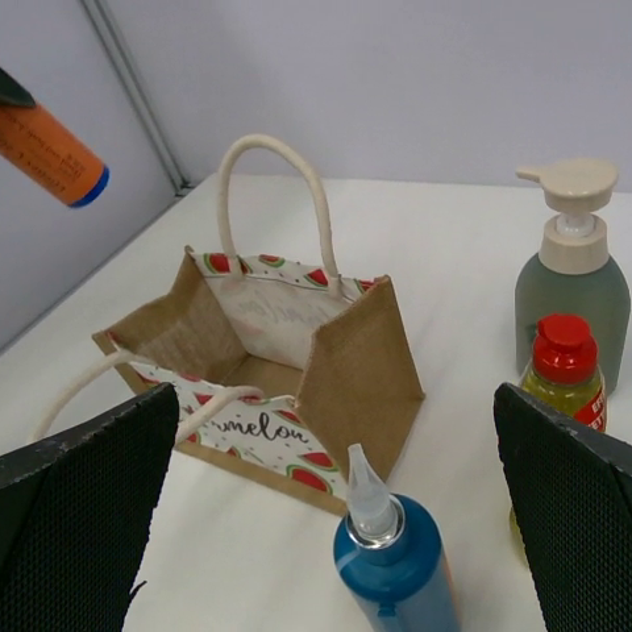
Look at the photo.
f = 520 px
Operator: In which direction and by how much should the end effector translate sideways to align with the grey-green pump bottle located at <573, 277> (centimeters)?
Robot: right by 16.5 cm
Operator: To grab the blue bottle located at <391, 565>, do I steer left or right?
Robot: right
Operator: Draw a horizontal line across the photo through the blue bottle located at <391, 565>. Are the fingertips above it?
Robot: yes
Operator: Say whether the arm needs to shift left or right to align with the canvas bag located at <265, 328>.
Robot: left
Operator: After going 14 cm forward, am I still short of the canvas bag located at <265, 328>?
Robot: yes
